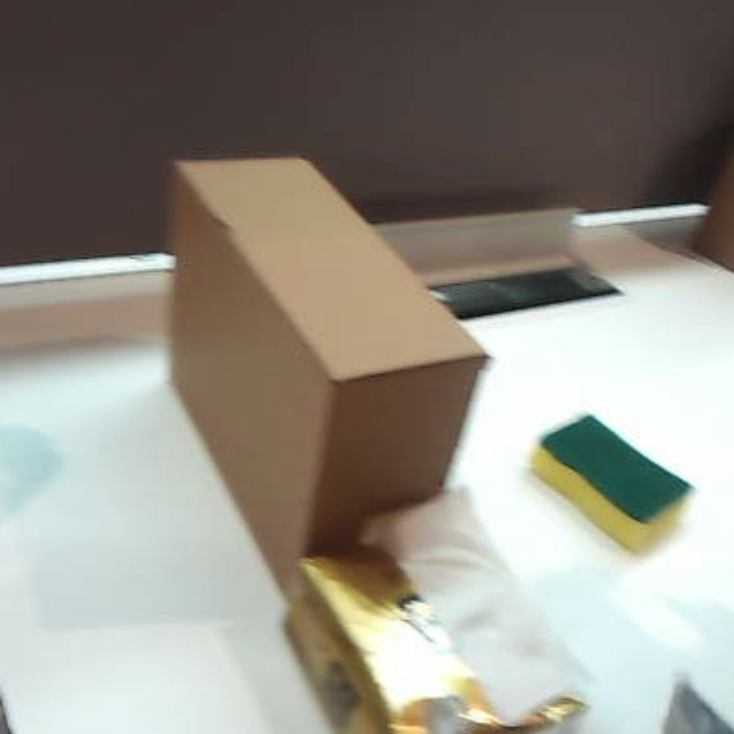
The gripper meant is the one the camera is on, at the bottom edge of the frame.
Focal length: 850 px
In gripper-forward terms, how far away is the brown cardboard box seen at (321, 372) from the tips? Tell me briefly. About 285mm, forward only.
How far is the brown cardboard box seen at (321, 372) displaced sideways from the gripper fingers? Tell me briefly. Roughly 38mm to the left.
